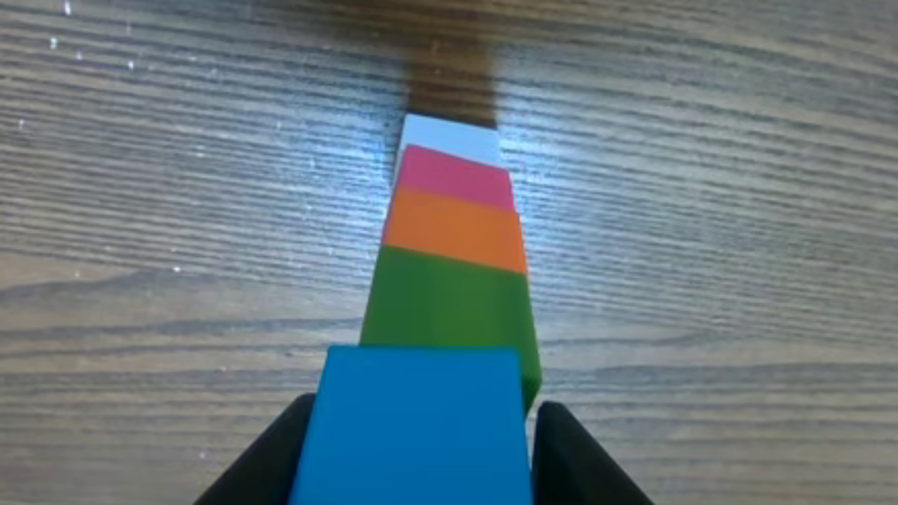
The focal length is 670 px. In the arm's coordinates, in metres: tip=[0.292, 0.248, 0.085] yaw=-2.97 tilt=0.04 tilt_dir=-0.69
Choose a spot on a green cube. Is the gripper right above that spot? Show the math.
Green cube: at (442, 301)
Where the gripper would land: (442, 173)
Offset right in the picture ≈ 0.002 m
Offset up in the picture ≈ 0.012 m, ignoring height (the point only appears below the landing spot because of the viewpoint)
Picture right, in the arm's axes = (cos(yaw), sin(yaw)) = (cos(-2.97), sin(-2.97)) = (-0.985, -0.171)
Picture up, in the arm's axes = (-sin(yaw), cos(yaw)) = (0.171, -0.985)
Move = offset right · picture right + offset up · picture up = 0.002 · (-0.985, -0.171) + 0.012 · (0.171, -0.985) = (0.000, -0.012) m
Target = tip + move = (0.292, 0.248) + (0.000, -0.012) = (0.292, 0.236) m
Length of the move = √(0.000² + (-0.012)²) = 0.012 m
Lined up (within 0.02 m)? 0.012 < 0.02, so yes
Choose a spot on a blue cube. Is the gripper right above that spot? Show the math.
Blue cube: at (412, 491)
Where the gripper would land: (442, 173)
Offset right in the picture ≈ -0.001 m
Offset up in the picture ≈ 0.014 m, ignoring height (the point only appears below the landing spot because of the viewpoint)
Picture right, in the arm's axes = (cos(yaw), sin(yaw)) = (cos(-2.97), sin(-2.97)) = (-0.985, -0.171)
Picture up, in the arm's axes = (-sin(yaw), cos(yaw)) = (0.171, -0.985)
Move = offset right · picture right + offset up · picture up = -0.001 · (-0.985, -0.171) + 0.014 · (0.171, -0.985) = (0.003, -0.014) m
Target = tip + move = (0.292, 0.248) + (0.003, -0.014) = (0.295, 0.234) m
Length of the move = √(0.003² + (-0.014)²) = 0.014 m
Lined up (within 0.02 m)? 0.014 < 0.02, so yes
